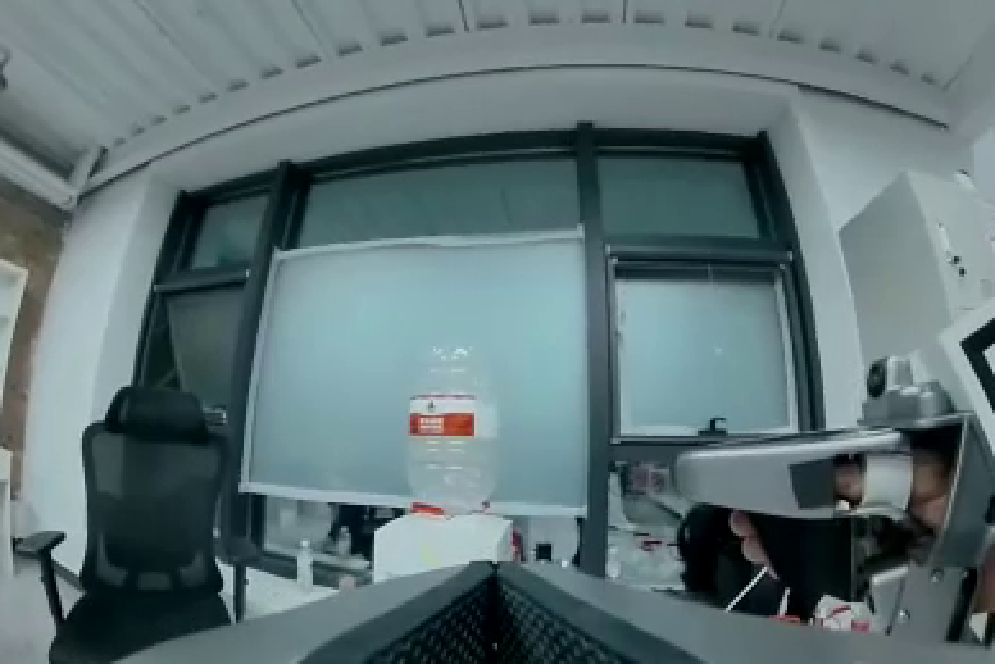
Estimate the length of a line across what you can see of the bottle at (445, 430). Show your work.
Physical size ≈ 21.6 cm
Edge pixels: (409, 430), (496, 430)
Size in the image = 496 − 409 = 87 px
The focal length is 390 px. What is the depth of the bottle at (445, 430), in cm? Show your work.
Depth = focal length × physical size / size in the image = 390 × 21.6 / 87 = 96.8 cm
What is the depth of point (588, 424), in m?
1.44
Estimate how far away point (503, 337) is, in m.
1.62
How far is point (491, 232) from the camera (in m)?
1.77
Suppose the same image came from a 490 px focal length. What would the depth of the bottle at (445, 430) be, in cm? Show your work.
Depth = focal length × physical size / size in the image = 490 × 21.6 / 87 = 121.7 cm
